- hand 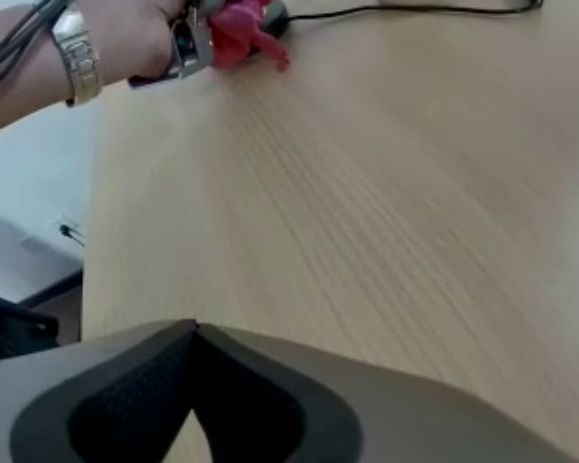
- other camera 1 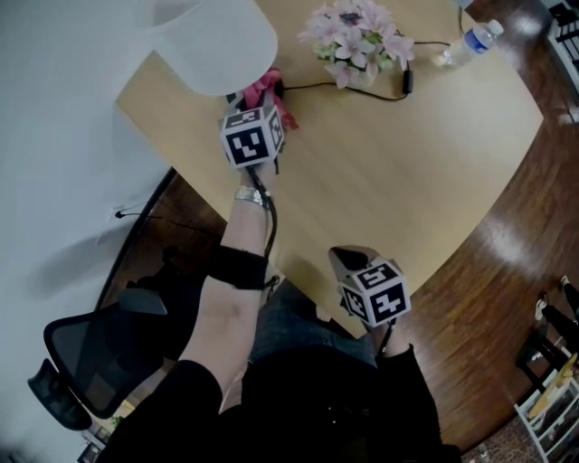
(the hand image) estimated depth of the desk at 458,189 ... 0.18 metres
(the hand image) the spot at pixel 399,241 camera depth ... 0.17 metres
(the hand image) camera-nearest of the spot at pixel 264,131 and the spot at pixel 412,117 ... the spot at pixel 412,117
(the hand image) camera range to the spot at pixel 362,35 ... 0.27 metres
